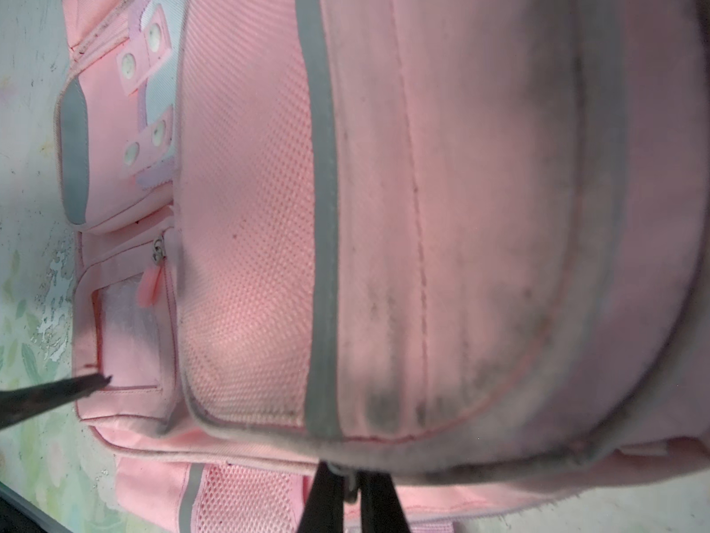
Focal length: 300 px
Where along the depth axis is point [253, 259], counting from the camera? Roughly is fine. The depth is 10 centimetres.
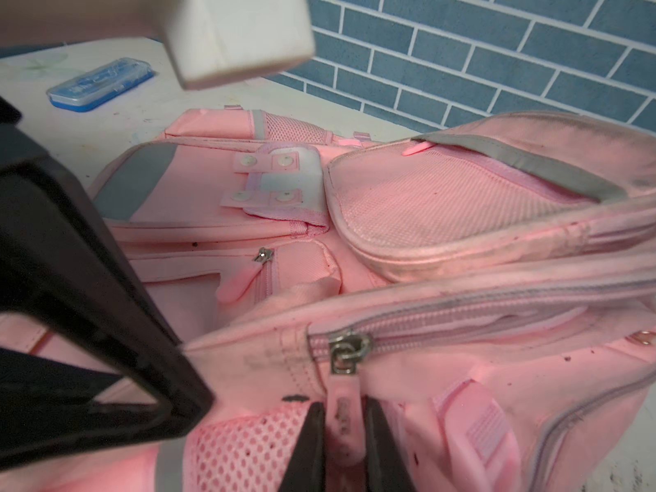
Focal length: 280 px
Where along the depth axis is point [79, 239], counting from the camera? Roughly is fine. The depth is 7 centimetres.
